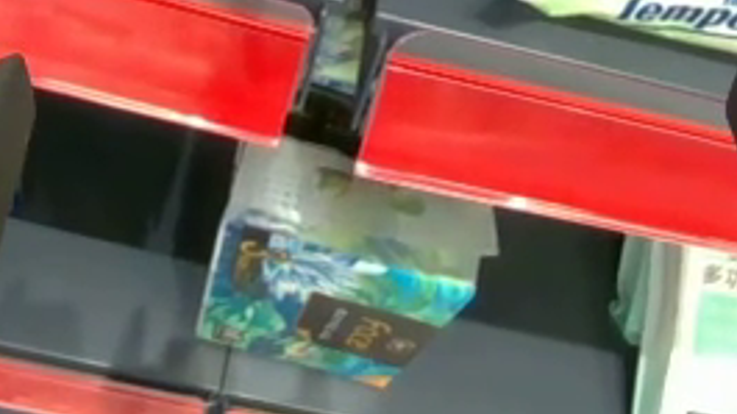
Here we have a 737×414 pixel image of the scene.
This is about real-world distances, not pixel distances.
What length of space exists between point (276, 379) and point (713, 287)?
11.90 inches

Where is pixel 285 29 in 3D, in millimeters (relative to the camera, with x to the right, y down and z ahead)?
(-23, -50, 251)

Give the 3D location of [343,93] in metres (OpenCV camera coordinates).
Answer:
(-0.008, -0.035, 0.272)

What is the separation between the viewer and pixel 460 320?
0.693 m

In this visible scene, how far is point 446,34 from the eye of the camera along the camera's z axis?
10.48 inches

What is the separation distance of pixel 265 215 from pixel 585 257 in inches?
13.75

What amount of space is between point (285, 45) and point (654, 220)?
5.54 inches

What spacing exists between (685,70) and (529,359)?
440mm

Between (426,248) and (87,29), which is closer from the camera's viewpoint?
(87,29)

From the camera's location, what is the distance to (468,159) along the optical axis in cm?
28.5

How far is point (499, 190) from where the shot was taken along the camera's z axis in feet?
0.964

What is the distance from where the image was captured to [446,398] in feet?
2.190

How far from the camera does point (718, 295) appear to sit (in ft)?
2.068

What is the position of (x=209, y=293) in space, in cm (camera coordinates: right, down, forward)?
(-9.7, 5.2, 55.7)

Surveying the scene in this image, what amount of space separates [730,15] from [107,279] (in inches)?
19.23

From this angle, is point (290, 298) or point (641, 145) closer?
point (641, 145)

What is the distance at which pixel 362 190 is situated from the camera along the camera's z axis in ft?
1.593

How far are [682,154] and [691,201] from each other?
2.2 centimetres

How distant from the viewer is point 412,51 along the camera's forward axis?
0.266m

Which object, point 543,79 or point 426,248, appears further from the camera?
point 426,248

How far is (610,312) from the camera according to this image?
0.723m
